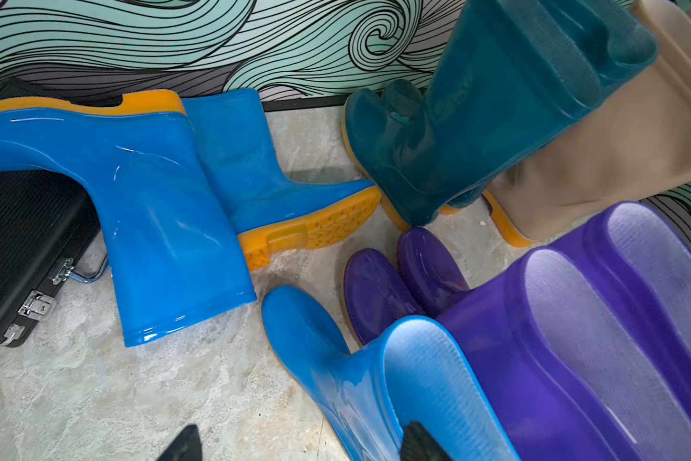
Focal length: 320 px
[request] If the camera were level and pointing due north, would the dark teal boot at (515,82) be toward the west or east?
A) west
B) east
[reply] B
[request] If a text caption were centered exactly between the dark teal boot at (515,82) and the blue boot at (123,149), on which side of the caption would the dark teal boot at (515,82) be: right or left?
A) right
B) left
[reply] A
[request] Want the blue boot at (123,149) closer to the image centre? Push it from which side, right or left?
A) left
B) right
[reply] A
